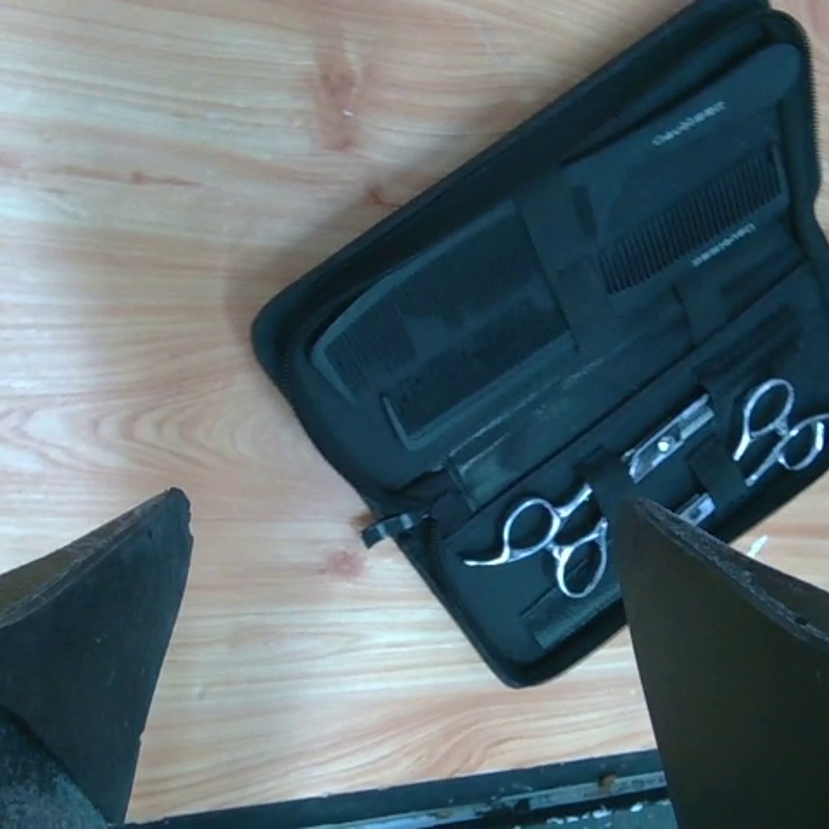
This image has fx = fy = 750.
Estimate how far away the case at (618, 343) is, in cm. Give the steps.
True size ≈ 21.6 cm
Endpoints: (375, 514), (812, 208)
Size in the image = √((812 − 375)² + (514 − 208)²) = 533 px
Depth = focal length × true size ÷ size in the image = 750 × 21.6 ÷ 533 = 30.4 cm
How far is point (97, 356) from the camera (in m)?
0.242
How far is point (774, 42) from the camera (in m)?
0.260
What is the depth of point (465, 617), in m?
0.309
